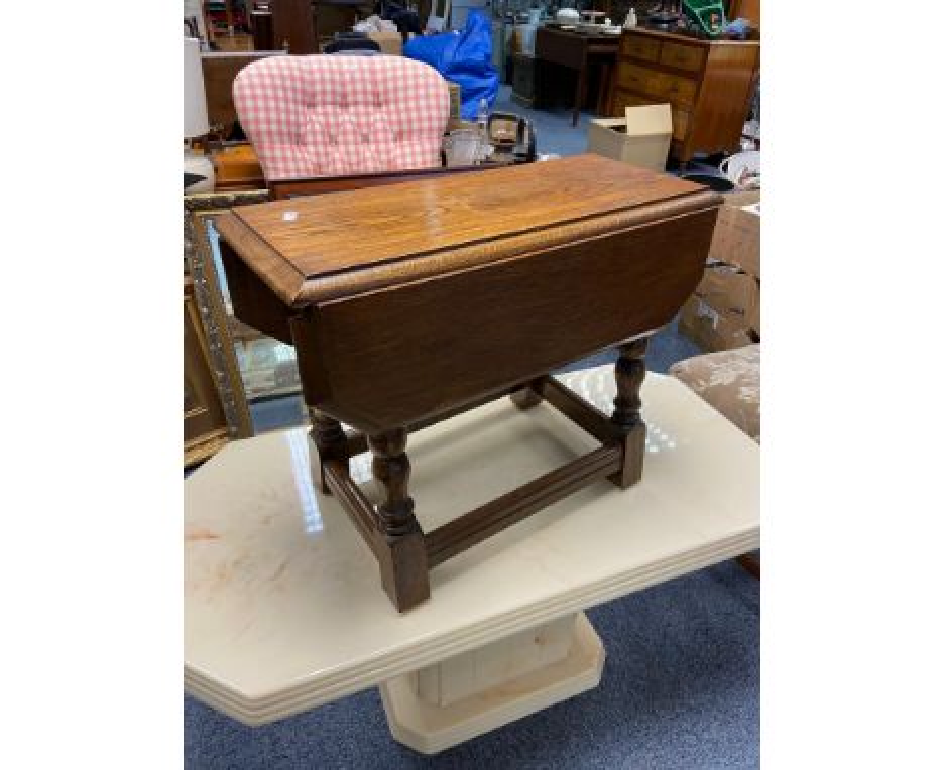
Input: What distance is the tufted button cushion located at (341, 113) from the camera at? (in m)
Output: 1.79m
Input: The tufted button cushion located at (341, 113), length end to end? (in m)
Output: 0.47m
